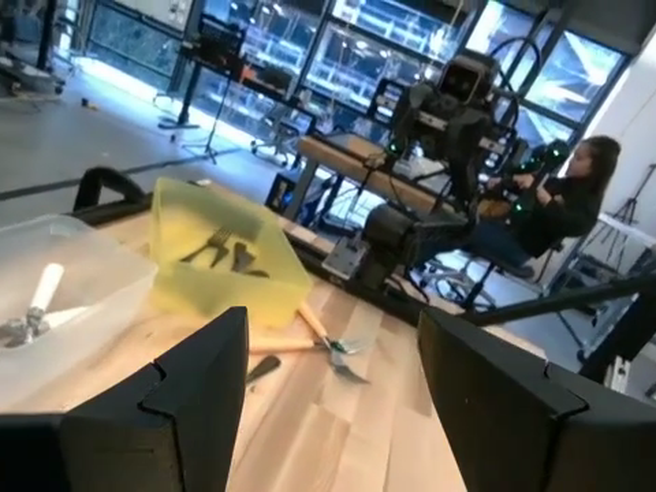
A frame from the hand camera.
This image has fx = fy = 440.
If the hand keeps moving straight where it points, how far until the fingertips are level with the yellow bin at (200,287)? Report lengths in inches.
Answer: 13.6 in
Left of the end effector or right of it, where's the yellow bin?
Answer: left
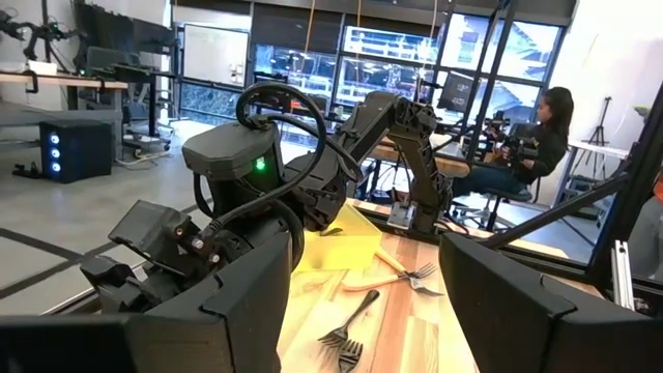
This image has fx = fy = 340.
If the hand keeps moving straight where it points, how far until the fingertips are level with the dark fork at (335,338)? Report lengths in inches.
Answer: 9.2 in
Left of the end effector or right of it, where's the dark fork at (335,338)?
Answer: left
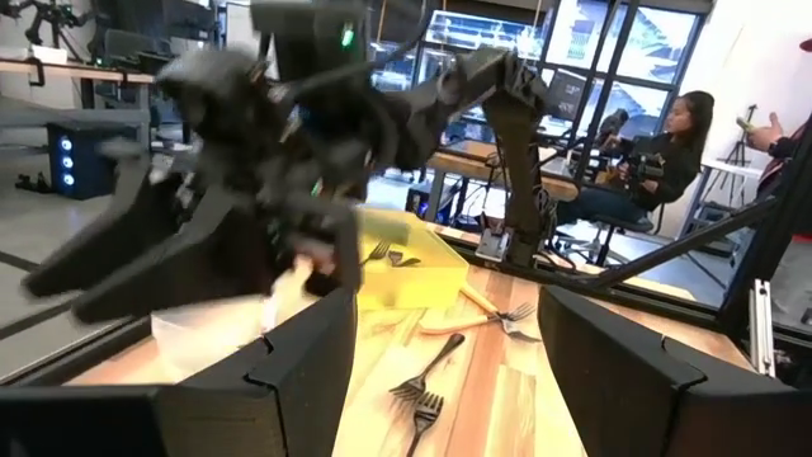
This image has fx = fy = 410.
If the hand keeps moving straight where it points, how far until the fingertips are level with the dark fork at (429,404)? Report lengths in inches.
Answer: 8.9 in
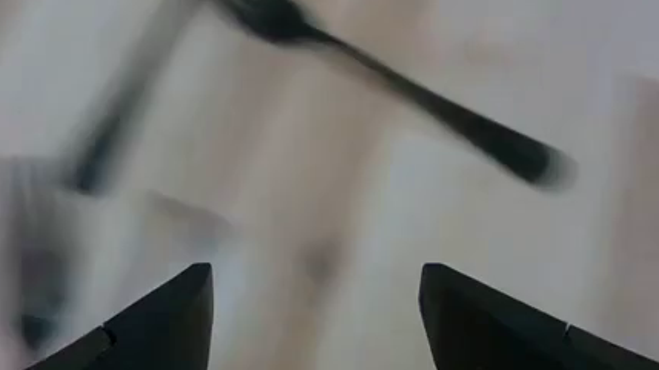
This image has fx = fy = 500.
If the hand keeps moving straight where it points, how far until the fingertips are level with the dark fork at (264,11)? Report lengths in inches.
Answer: 5.3 in
